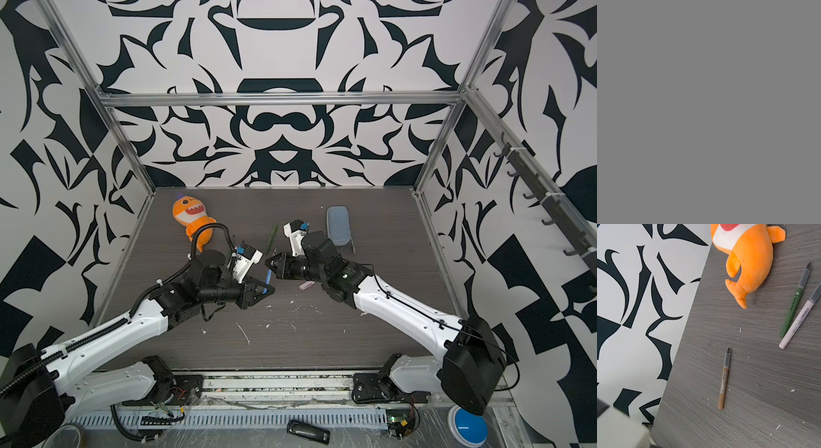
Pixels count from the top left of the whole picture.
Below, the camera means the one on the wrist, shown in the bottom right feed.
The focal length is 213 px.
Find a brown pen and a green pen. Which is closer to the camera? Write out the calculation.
Brown pen: pixel (724, 378), depth ≈ 44.0 cm
Green pen: pixel (795, 300), depth ≈ 35.3 cm
Compare the depths: 35.3 < 44.0
Closer to the camera: green pen
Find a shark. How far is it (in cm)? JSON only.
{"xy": [745, 239], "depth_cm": 40.5}
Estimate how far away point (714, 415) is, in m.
0.449
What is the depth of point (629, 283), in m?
0.593
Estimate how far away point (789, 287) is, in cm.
38.1
